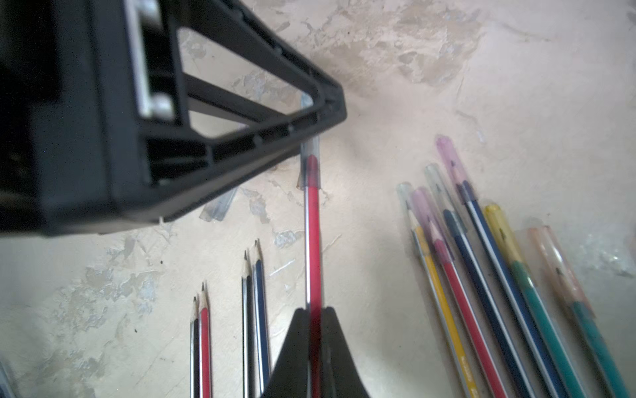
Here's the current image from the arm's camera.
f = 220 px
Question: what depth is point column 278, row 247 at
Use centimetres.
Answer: 17.9

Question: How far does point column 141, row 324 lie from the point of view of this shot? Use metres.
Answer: 0.193

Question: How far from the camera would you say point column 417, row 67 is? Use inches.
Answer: 7.5

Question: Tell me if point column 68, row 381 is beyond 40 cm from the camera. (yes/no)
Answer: no

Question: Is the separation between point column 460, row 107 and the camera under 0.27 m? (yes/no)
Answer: yes

